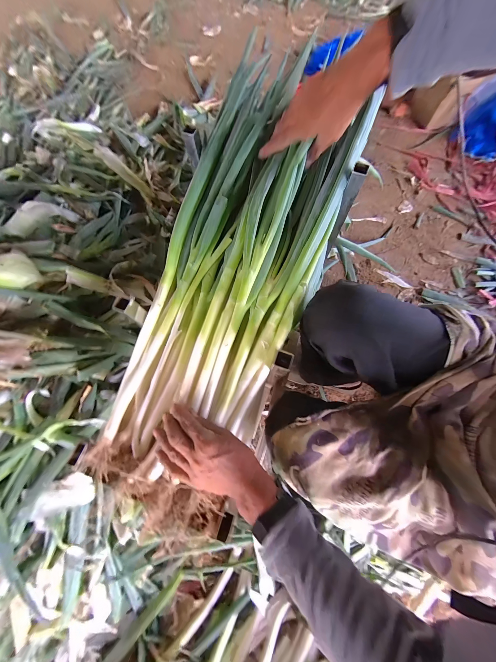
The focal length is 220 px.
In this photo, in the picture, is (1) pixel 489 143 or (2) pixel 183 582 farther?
(1) pixel 489 143

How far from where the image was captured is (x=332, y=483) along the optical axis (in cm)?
31.5

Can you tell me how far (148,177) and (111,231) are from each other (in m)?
0.321

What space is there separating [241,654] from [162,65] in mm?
2391

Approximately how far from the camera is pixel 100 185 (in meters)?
0.867

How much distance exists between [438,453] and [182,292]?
1.610 feet

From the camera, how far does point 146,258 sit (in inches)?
30.34

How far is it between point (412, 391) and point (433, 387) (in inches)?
1.14

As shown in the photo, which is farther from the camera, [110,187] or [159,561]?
[110,187]

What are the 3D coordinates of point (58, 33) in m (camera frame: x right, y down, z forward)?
(-1.217, -1.905, 1.416)

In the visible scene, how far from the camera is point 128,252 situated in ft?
2.564

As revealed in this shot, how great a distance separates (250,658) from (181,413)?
2.247ft

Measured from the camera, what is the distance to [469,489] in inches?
11.81

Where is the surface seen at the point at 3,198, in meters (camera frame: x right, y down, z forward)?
(-0.940, -0.508, 0.849)

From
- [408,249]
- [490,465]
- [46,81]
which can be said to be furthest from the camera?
[46,81]

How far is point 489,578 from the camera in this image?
0.924 ft

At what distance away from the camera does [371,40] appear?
0.275 meters

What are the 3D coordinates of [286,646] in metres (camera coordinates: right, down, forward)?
(0.093, 0.757, 0.531)

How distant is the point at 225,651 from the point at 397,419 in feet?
2.351

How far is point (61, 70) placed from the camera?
1.277 metres

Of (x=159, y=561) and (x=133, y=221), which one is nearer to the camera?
(x=159, y=561)

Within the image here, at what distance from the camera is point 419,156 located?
0.933 meters

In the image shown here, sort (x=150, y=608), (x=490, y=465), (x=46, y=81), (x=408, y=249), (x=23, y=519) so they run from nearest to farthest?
(x=490, y=465)
(x=23, y=519)
(x=150, y=608)
(x=408, y=249)
(x=46, y=81)
